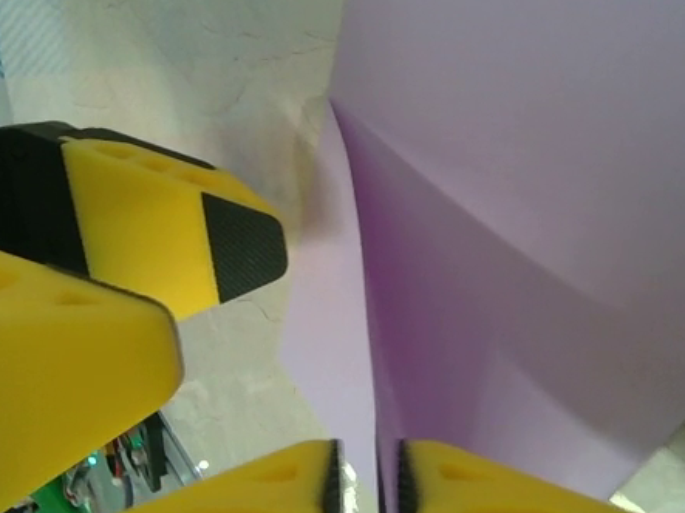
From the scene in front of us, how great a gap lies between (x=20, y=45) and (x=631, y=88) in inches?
18.73

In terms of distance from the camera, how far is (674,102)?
0.251 feet

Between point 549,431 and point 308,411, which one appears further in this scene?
point 308,411

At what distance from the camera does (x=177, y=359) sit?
0.096 m

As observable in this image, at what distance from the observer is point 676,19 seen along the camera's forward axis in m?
0.073

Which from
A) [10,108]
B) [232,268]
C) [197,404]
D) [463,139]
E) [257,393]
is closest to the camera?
[463,139]

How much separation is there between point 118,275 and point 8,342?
0.265ft

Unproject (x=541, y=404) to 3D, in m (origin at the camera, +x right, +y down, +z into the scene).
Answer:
(0.036, 0.027, 0.110)

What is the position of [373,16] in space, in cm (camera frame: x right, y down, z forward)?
(0.6, -4.8, 12.0)

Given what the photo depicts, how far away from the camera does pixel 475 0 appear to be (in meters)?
0.098

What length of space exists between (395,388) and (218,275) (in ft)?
0.170

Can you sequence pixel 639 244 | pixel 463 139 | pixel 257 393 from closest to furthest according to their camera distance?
pixel 639 244 → pixel 463 139 → pixel 257 393

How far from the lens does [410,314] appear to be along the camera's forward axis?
136 millimetres

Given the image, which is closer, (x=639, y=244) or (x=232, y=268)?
(x=639, y=244)

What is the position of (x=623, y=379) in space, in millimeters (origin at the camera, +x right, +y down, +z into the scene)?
(44, 19, 94)

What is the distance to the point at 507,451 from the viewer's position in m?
0.121

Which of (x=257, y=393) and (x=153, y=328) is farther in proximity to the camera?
(x=257, y=393)

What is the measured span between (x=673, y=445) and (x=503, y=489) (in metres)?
0.035

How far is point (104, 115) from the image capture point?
0.305 meters

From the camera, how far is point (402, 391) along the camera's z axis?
146 millimetres

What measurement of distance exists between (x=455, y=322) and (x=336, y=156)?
49 millimetres

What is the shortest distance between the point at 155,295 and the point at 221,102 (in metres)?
0.066

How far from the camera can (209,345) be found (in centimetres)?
26.0
